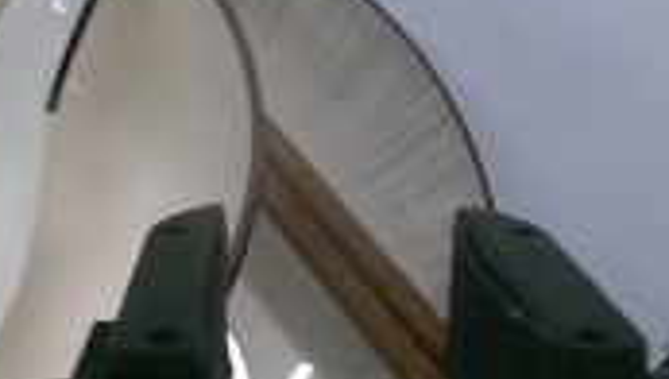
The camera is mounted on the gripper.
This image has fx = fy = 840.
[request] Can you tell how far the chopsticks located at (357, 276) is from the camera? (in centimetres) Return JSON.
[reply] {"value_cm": 18.2}
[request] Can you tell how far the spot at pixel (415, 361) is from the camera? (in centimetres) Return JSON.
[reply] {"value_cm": 17.2}
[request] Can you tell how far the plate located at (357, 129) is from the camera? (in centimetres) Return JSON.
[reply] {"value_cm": 19.2}
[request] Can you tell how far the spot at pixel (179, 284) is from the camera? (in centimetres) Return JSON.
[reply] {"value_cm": 8.4}
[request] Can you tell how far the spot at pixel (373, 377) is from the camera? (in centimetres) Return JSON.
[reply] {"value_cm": 17.3}
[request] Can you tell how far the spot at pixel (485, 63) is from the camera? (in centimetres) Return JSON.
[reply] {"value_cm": 22.9}
